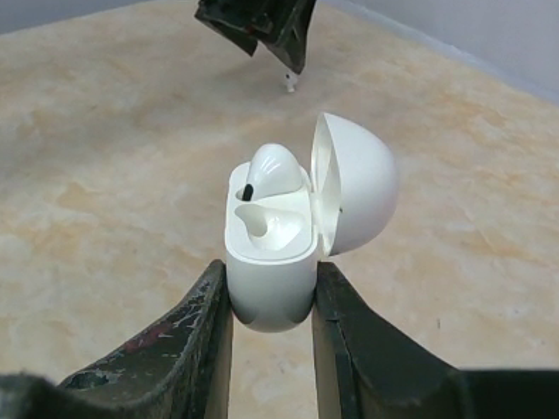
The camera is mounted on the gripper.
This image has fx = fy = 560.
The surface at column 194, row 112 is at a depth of 53 centimeters.
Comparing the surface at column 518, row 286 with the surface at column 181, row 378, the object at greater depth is the surface at column 518, row 286.
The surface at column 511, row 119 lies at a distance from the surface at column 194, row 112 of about 32 centimeters.
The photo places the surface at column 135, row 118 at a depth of 52 centimeters.
